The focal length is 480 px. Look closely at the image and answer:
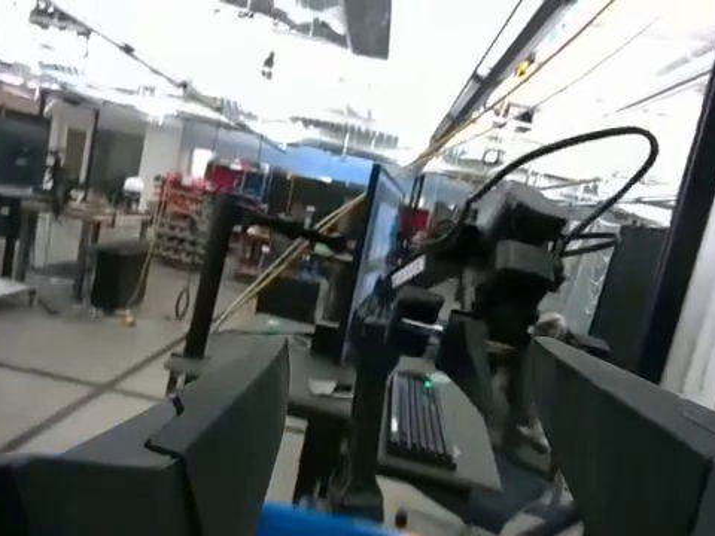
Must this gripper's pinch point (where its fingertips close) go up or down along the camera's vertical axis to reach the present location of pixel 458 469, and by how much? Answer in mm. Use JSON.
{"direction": "down", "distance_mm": 417}

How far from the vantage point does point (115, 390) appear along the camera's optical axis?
8.267ft

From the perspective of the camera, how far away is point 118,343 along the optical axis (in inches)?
118.75

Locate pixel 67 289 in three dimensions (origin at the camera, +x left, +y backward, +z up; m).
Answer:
(2.186, -3.659, -0.163)

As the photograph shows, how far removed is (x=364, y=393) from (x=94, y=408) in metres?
2.123

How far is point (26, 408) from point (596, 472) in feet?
8.900

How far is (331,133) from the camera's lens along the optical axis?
4503 mm

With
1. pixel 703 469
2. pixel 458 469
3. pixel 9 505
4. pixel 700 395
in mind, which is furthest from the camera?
pixel 700 395

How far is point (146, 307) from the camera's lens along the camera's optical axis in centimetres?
365.1

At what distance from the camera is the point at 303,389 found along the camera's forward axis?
1.070 metres

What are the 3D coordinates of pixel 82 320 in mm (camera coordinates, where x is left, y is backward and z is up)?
(1817, -3203, -350)

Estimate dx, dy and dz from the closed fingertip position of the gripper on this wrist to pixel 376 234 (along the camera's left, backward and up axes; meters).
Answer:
(-0.033, -1.053, 0.100)

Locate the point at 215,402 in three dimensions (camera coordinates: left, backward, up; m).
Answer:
(0.021, -0.073, -0.020)

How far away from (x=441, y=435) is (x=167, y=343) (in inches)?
97.88

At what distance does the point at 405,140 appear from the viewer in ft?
14.754

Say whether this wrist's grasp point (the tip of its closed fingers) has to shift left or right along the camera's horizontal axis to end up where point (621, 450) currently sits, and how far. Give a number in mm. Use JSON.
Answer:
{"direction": "right", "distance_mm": 28}

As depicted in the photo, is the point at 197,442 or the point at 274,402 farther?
the point at 274,402

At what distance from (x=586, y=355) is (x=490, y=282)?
31.8 centimetres

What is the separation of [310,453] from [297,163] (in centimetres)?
389.8

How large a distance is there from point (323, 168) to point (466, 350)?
14.273ft

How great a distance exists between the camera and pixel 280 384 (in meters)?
0.097

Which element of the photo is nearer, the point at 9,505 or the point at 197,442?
the point at 9,505

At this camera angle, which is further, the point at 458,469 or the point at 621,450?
the point at 458,469

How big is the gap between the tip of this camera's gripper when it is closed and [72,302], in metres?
3.942

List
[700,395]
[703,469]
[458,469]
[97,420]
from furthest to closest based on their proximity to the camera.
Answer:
[700,395]
[97,420]
[458,469]
[703,469]

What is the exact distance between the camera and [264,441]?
0.288ft

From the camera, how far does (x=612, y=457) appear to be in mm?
75
